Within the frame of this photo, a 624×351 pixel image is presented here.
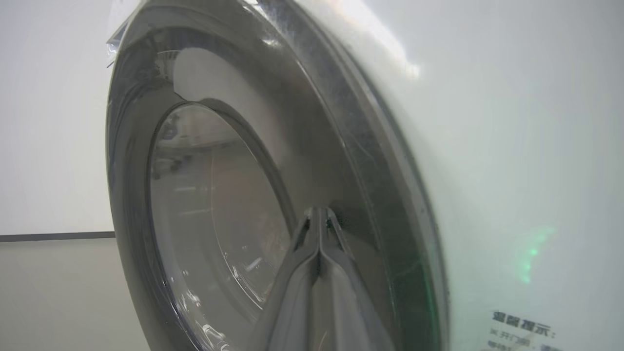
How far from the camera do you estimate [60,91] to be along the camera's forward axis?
1032mm

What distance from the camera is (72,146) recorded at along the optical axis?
106.6cm

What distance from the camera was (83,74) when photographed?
1036 mm

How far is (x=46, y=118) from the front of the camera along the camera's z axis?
3.360 ft

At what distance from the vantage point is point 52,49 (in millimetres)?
991

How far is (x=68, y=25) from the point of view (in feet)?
3.326
